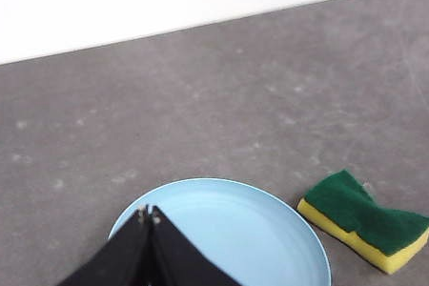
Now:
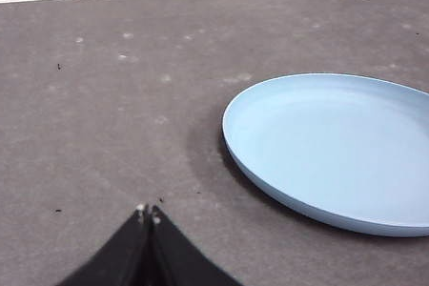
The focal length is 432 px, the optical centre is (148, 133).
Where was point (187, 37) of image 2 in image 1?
[79, 122]
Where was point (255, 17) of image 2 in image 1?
[143, 87]
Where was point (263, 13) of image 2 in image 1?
[150, 81]
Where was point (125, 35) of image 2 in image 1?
[19, 125]
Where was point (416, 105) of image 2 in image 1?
[266, 206]
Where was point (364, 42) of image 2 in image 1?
[235, 114]
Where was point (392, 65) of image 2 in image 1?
[256, 144]
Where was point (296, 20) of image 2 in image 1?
[178, 89]
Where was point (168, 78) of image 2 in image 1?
[60, 184]
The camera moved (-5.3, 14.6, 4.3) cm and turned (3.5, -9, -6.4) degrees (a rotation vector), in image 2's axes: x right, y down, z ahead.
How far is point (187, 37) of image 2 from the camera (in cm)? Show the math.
In image 1: (79, 122)
Lens distortion: small
Without the rotation = (79, 122) rotated by (-3.5, 9, 6.4) degrees = (147, 145)
Shift in y = 145 - 37 = 108 px
Pixels from centre = 145 - 133 = 12 px
Depth = (focal length * move down - pixels from centre * move ahead) / shift = (432 * 14.6 - 12 * 4.3) / 108 = (6307.2 - 51.6) / 108 = 6255.6 / 108 = 57.9 cm
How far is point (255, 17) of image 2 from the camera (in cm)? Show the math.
In image 1: (143, 87)
Lens distortion: small
Without the rotation = (143, 87) rotated by (-3.5, 9, 6.4) degrees = (215, 117)
Shift in y = 117 - 17 = 100 px
Pixels from centre = 117 - 133 = -16 px
Depth = (focal length * move down - pixels from centre * move ahead) / shift = (432 * 14.6 - (-16) * 4.3) / 100 = (6307.2 - (-68.8)) / 100 = 6376 / 100 = 63.8 cm
